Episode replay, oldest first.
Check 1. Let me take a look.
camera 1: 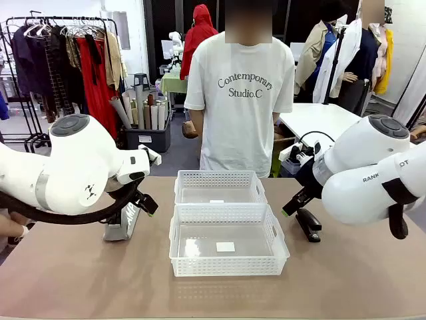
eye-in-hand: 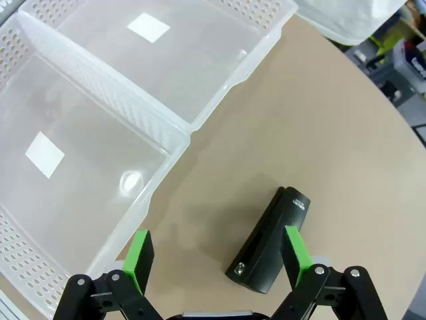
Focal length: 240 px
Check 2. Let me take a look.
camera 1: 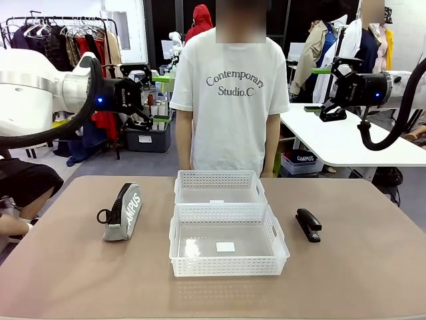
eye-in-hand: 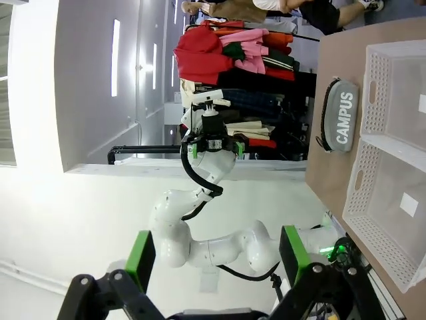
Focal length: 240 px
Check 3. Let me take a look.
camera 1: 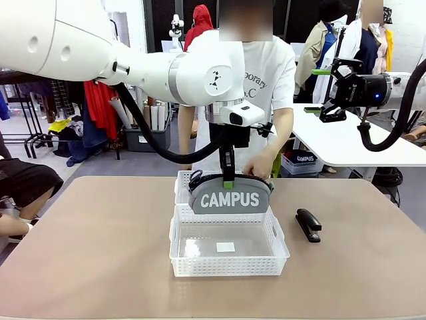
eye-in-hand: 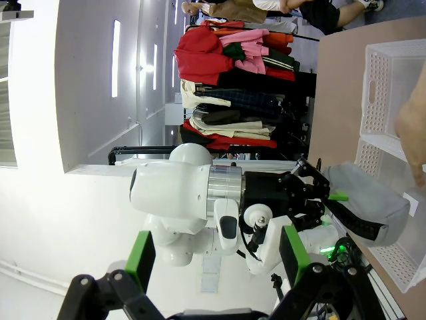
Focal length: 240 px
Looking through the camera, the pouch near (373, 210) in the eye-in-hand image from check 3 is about 11.7 inches away.
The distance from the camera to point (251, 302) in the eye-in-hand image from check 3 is 91.6 inches.
